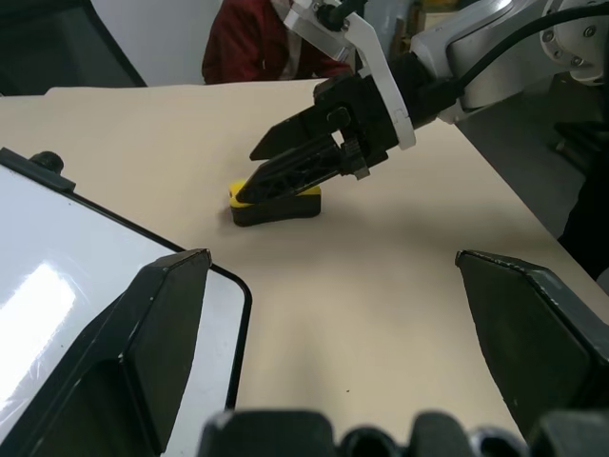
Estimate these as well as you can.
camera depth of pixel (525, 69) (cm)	22.4
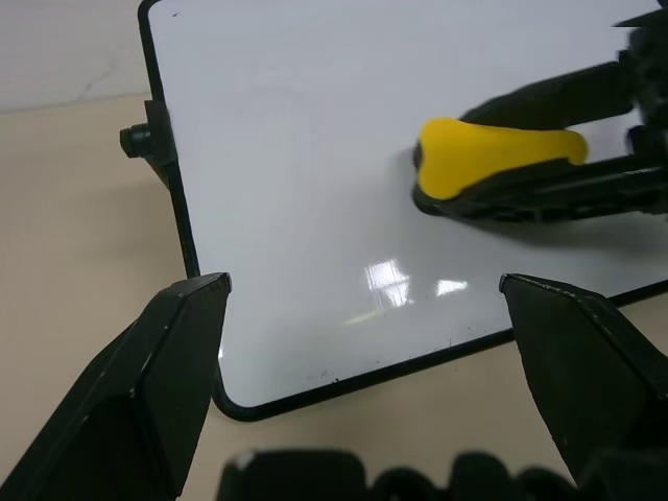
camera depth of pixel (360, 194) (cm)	18.4
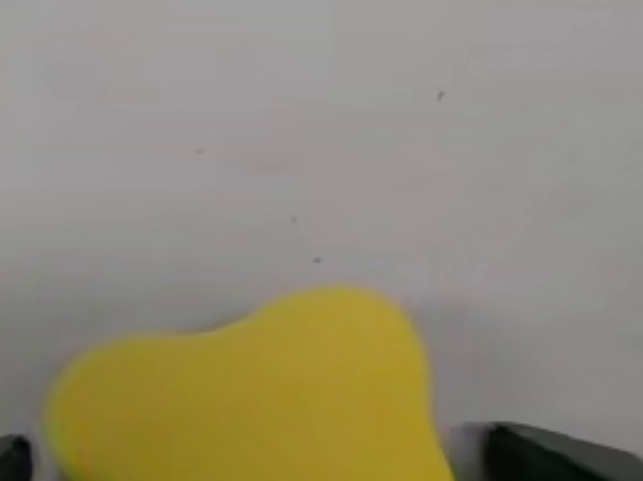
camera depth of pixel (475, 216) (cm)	12.6
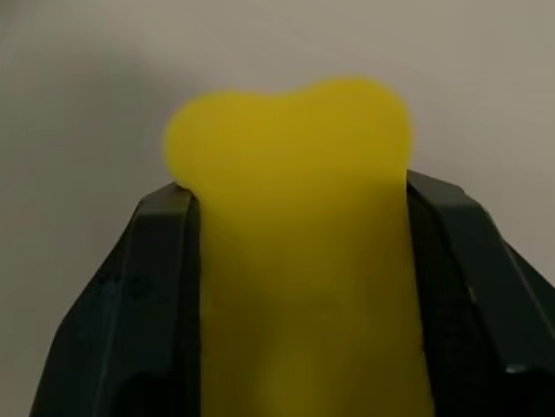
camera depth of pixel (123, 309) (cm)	6.6
